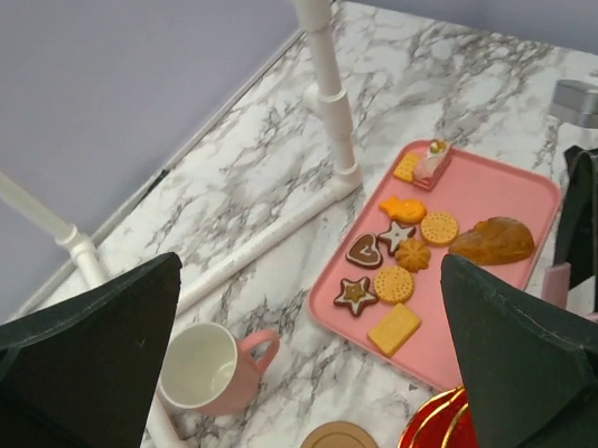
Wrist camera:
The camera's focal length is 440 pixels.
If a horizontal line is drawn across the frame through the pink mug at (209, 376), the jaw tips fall above it.
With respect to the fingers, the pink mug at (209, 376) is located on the left.
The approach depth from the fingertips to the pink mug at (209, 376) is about 8.9 centimetres.
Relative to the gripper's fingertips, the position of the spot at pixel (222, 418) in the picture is lower.
